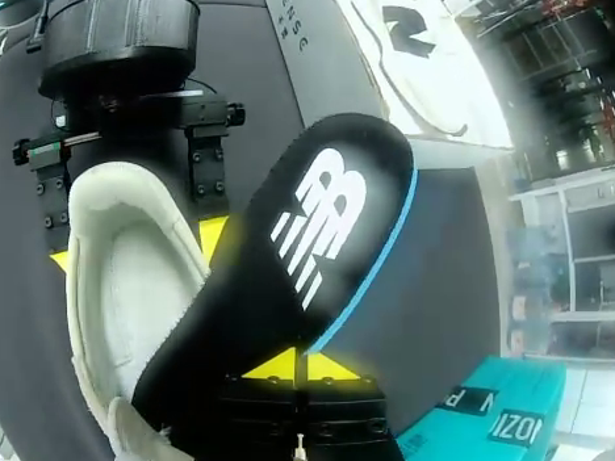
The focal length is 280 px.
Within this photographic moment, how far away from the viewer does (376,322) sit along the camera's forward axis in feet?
0.880

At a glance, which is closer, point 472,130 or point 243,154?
point 243,154

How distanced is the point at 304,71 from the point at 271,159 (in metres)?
0.099

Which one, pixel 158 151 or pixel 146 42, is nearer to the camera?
pixel 146 42

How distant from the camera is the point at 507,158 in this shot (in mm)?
2366

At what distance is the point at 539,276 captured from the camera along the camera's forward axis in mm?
1779

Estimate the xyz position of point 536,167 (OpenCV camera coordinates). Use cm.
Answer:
(302.7, -89.4, 267.4)

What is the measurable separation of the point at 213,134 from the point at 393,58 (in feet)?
1.003

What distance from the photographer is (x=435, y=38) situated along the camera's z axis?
0.959ft

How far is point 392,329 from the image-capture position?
0.906 feet

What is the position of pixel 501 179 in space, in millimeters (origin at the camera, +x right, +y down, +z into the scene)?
(1869, -526, 2178)

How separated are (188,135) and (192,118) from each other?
0.044 ft

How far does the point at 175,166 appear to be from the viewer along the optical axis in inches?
8.10

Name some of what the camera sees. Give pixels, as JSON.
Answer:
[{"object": "black insole", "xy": [300, 231]}]

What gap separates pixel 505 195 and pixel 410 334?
264.3cm

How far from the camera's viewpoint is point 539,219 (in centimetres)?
188.4

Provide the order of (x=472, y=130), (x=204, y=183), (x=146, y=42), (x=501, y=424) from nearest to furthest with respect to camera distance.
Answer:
1. (x=146, y=42)
2. (x=204, y=183)
3. (x=501, y=424)
4. (x=472, y=130)

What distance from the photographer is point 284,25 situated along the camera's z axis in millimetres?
254
